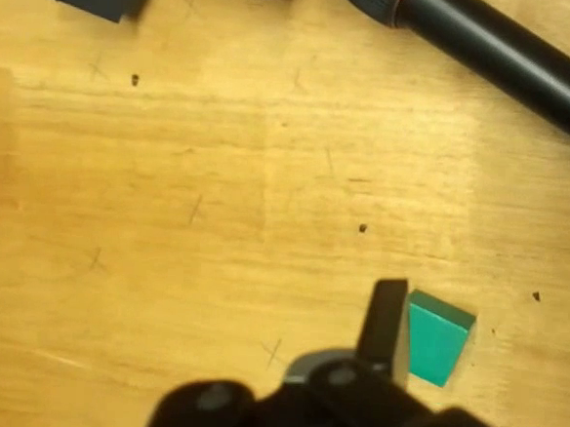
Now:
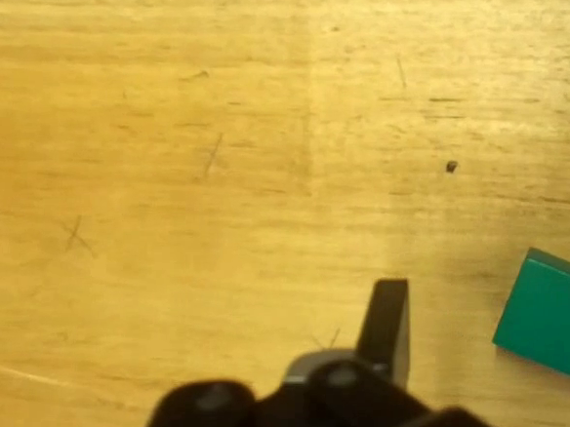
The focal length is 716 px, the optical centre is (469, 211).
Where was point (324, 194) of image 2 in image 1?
[273, 242]
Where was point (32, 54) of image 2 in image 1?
[68, 128]
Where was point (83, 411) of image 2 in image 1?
[98, 386]
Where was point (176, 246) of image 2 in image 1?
[167, 272]
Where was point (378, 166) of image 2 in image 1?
[311, 224]
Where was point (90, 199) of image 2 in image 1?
[107, 235]
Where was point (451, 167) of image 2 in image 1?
[362, 228]
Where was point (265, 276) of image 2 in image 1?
[230, 298]
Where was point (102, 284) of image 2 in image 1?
[114, 296]
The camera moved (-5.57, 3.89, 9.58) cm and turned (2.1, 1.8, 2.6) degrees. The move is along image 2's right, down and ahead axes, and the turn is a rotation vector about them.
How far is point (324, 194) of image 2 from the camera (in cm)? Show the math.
In image 1: (273, 242)
Lens distortion: small
Corrected for the turn = (273, 242) rotated by (-2.1, -1.8, -2.6) degrees = (250, 278)
Shift in y = 278 − 194 = 84 px
Pixels from centre = 278 − 211 = 67 px
Depth = (focal length × move down − pixels from centre × move ahead) ÷ shift = (716 × 3.89 − 67 × 9.58) ÷ 84 = (2785.24 − 641.86) ÷ 84 = 2143.38 ÷ 84 = 25.5 cm
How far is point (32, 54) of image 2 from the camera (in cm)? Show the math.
In image 1: (68, 128)
Lens distortion: small
Corrected for the turn = (68, 128) rotated by (-2.1, -1.8, -2.6) degrees = (36, 172)
Shift in y = 172 − 54 = 118 px
Pixels from centre = 172 − 211 = -39 px
Depth = (focal length × move down − pixels from centre × move ahead) ÷ shift = (716 × 3.89 − (-39) × 9.58) ÷ 118 = (2785.24 − (-373.62)) ÷ 118 = 3158.86 ÷ 118 = 26.8 cm
